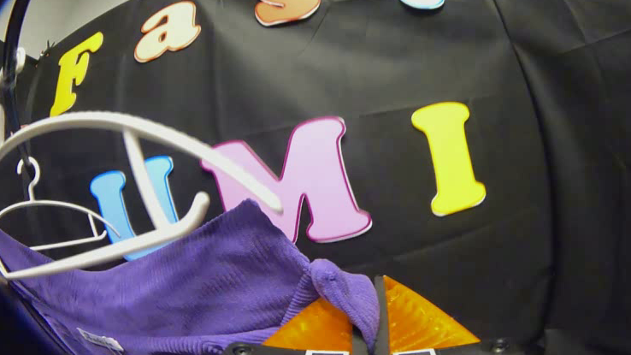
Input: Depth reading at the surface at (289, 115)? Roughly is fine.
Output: 62 centimeters
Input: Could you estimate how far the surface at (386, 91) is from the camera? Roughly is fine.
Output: 61 centimeters
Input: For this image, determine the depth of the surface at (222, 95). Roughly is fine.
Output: 62 centimeters
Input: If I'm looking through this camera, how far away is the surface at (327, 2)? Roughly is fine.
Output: 63 centimeters
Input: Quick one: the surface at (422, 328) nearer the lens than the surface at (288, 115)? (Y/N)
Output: Y
